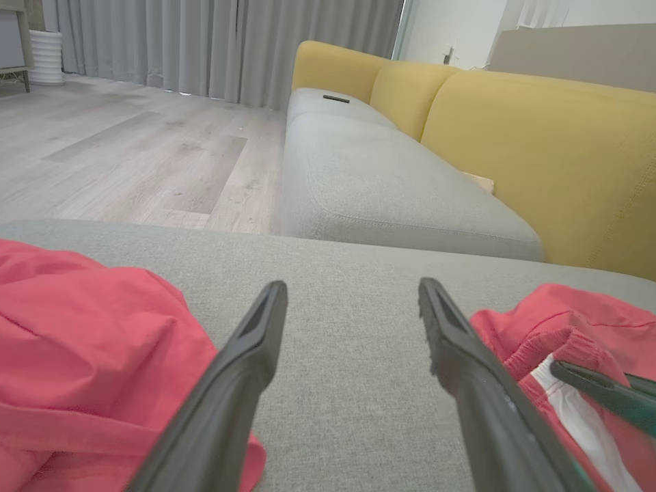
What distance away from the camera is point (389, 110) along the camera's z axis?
2.132 m

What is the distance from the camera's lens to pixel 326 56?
102.39 inches

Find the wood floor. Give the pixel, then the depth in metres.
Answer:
(85, 150), 1.565 metres

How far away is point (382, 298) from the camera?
12.68 inches

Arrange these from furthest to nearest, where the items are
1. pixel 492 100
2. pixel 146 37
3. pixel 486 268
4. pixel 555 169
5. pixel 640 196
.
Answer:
pixel 146 37, pixel 492 100, pixel 555 169, pixel 640 196, pixel 486 268

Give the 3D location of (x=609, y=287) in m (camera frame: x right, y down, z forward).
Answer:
(0.418, 0.061, 0.458)

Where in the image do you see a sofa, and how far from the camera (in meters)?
(583, 150), 0.706 meters

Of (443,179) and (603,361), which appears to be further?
(443,179)

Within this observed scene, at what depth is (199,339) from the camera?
8.27 inches

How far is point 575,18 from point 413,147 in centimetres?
112.7

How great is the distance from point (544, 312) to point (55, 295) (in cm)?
31.3

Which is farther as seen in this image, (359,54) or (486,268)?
(359,54)

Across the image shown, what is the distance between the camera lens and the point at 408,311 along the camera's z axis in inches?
12.20

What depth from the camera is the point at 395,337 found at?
0.276 meters

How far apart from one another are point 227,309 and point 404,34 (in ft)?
11.513

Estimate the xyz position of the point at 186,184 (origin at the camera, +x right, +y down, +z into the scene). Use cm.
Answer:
(-58.3, -25.3, 143.7)

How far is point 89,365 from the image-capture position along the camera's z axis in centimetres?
15.1

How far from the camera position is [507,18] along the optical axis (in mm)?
1576

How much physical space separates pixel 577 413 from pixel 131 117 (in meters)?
2.628
